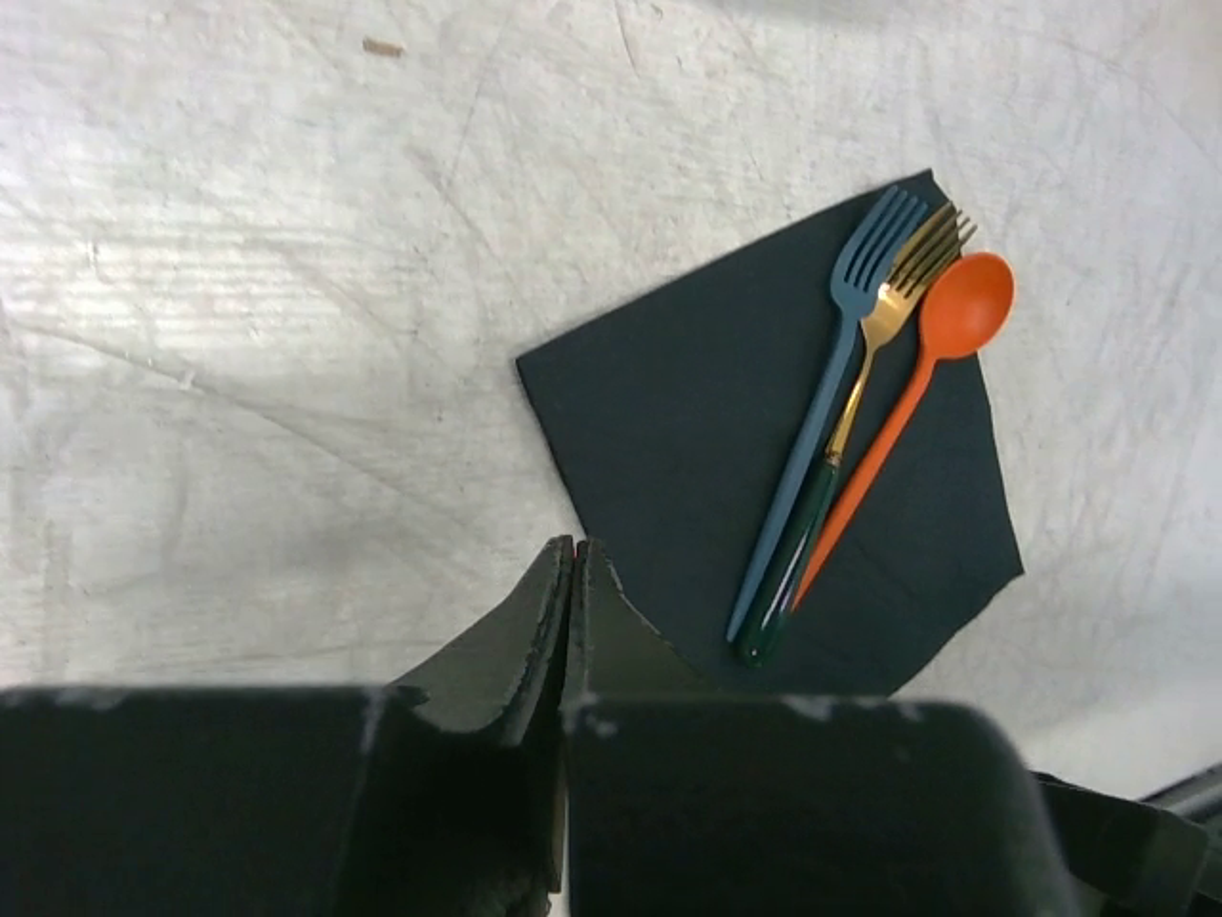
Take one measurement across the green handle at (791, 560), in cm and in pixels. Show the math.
Real size ≈ 8.6 cm
Edge pixels: (746, 664), (836, 458)
Apparent size = sqrt((836 - 746)^2 + (664 - 458)^2) = 225 px
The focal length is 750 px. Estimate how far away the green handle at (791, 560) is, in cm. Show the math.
Depth = focal length * real size / apparent size = 750 * 8.6 / 225 = 28.7 cm
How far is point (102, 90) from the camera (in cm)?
17.9
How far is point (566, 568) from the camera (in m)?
0.125
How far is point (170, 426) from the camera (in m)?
0.194
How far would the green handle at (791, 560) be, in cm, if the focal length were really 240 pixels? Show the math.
Depth = focal length * real size / apparent size = 240 * 8.6 / 225 = 9.2 cm
